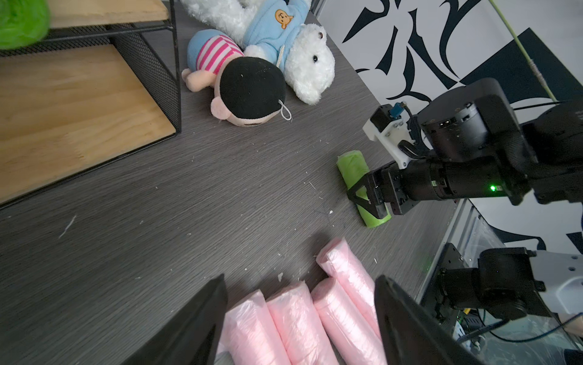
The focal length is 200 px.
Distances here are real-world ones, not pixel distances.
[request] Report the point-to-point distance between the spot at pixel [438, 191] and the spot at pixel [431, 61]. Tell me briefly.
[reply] approx 44.4 centimeters
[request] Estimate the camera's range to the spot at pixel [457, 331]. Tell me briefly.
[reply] That's 37.9 centimeters.
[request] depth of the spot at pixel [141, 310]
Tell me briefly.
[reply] Depth: 20.9 centimeters.
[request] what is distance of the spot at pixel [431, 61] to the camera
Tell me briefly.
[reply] It's about 53.4 centimeters away.
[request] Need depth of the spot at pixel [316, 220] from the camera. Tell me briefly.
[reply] Around 34.8 centimeters.
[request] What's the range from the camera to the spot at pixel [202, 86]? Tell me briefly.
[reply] I'd say 31.0 centimeters.
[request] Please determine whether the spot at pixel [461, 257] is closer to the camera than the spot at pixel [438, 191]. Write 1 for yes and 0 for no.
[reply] 0
